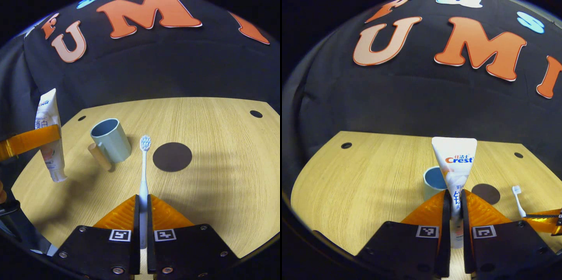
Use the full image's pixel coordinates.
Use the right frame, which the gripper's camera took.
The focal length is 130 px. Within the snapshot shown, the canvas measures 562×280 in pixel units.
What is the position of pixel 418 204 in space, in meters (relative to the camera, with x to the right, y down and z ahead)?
(-0.020, 0.187, 0.287)

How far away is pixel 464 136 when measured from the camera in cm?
61.6

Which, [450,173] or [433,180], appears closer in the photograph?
[450,173]

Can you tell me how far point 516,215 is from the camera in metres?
0.211

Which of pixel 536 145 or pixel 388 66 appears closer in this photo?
pixel 388 66

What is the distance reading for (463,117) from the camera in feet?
1.844

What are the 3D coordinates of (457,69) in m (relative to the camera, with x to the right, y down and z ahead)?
(0.127, -0.349, 0.439)

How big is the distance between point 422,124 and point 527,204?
58.1 cm

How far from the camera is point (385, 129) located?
0.634 m

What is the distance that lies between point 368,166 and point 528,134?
87.8 centimetres

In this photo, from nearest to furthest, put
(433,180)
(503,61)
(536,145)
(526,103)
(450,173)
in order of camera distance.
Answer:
(450,173) → (433,180) → (503,61) → (526,103) → (536,145)

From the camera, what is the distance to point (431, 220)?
7.7 cm

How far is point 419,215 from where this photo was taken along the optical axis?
0.087 m

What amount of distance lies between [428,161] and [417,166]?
0.054 m

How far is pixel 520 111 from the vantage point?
1.637 feet

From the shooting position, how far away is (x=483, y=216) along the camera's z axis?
0.073 metres
